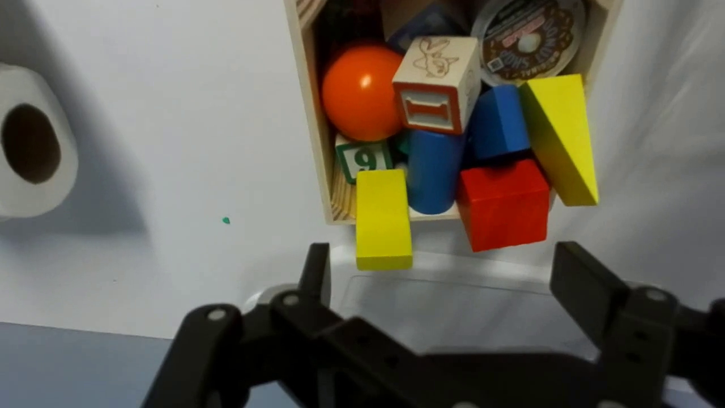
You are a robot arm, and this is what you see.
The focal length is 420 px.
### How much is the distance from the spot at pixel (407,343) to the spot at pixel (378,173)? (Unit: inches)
10.8 in.

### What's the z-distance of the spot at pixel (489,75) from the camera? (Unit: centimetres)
19.1 cm.

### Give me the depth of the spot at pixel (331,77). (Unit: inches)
7.6 in.

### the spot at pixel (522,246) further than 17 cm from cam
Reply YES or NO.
YES.

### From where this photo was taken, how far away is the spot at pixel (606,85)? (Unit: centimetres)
24.9 cm.

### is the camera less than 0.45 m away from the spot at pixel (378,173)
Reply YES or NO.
YES.

